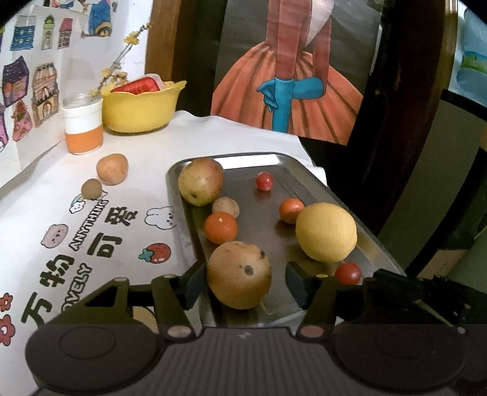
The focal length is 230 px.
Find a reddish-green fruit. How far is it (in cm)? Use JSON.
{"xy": [200, 181], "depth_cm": 23.7}
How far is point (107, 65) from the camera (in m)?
0.389
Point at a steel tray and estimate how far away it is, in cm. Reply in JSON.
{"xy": [304, 170], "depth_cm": 33.8}
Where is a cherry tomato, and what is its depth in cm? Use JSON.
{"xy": [264, 181], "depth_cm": 29.4}
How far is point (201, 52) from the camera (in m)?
0.635
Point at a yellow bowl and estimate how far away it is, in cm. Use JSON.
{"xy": [141, 112], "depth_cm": 37.6}
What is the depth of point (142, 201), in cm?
25.6
